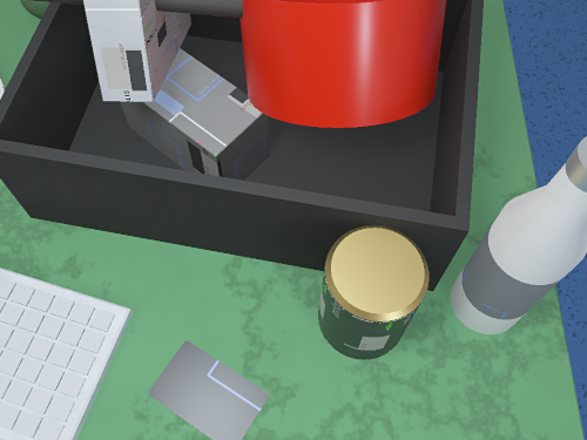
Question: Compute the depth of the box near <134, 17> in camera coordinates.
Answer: 43.1 cm

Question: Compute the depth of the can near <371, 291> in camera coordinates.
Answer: 43.6 cm

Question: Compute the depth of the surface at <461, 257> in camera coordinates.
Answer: 57.0 cm

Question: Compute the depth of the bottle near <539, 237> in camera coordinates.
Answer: 40.0 cm

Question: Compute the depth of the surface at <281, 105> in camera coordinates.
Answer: 49.4 cm

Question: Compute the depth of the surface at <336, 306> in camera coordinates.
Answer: 44.5 cm

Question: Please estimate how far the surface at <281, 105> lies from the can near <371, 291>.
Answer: 16.6 cm

